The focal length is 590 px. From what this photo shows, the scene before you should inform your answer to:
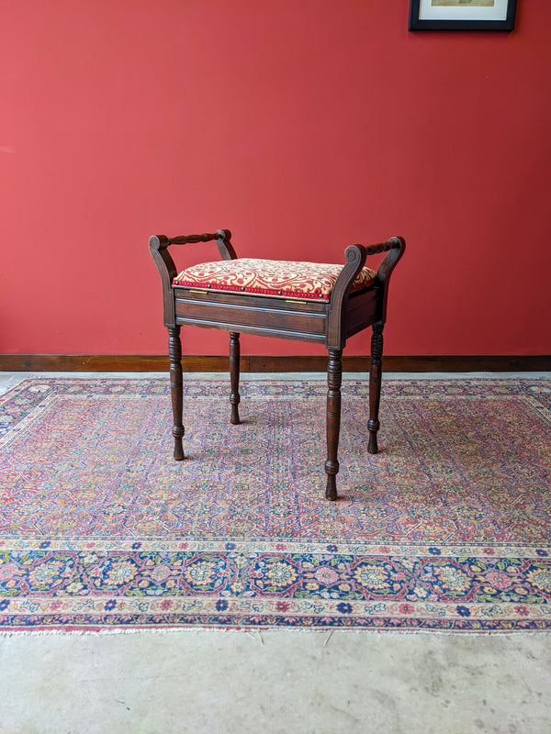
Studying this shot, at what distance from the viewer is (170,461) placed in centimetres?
221

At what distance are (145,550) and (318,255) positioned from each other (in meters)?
1.99

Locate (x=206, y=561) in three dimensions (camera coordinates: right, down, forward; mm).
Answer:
(-188, 529, 1596)

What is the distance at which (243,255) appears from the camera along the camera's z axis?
10.5ft

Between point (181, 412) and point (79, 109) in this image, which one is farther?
point (79, 109)

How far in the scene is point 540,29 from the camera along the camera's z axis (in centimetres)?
293

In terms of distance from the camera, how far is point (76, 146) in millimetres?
3088

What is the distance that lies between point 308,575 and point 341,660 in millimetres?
291

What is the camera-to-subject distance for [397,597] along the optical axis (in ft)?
4.76

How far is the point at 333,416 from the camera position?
1.88 metres

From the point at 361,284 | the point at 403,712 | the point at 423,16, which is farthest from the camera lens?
the point at 423,16

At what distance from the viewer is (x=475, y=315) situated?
3.26 meters

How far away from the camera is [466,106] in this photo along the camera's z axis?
118 inches

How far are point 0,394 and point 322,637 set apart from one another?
7.36ft

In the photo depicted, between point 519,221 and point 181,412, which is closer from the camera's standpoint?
point 181,412

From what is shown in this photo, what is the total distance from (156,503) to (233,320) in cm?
65

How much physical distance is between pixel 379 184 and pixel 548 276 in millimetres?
1056

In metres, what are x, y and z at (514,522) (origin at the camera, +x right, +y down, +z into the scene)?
(0.73, 0.48, 1.80)

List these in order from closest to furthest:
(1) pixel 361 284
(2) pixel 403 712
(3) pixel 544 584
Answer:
1. (2) pixel 403 712
2. (3) pixel 544 584
3. (1) pixel 361 284

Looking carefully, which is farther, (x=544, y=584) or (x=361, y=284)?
(x=361, y=284)

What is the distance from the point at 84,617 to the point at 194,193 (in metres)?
2.31

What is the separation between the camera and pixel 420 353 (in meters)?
3.31

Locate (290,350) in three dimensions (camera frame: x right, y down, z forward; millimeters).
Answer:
(86, -96, 3322)
